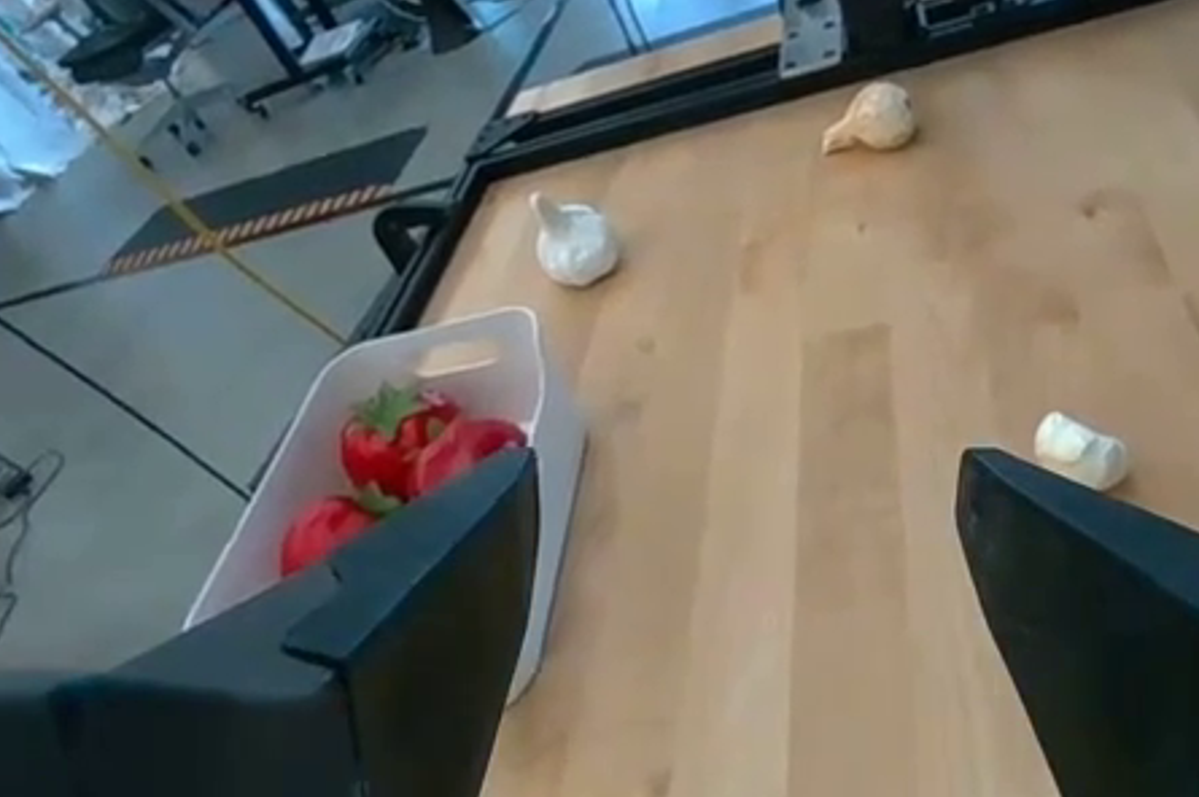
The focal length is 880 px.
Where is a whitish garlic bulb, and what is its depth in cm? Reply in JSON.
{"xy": [1087, 456], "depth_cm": 34.2}
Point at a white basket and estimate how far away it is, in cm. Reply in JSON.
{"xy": [499, 383], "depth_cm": 49.3}
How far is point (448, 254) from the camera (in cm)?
72.1
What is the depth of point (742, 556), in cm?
40.3
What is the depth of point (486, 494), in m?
0.091
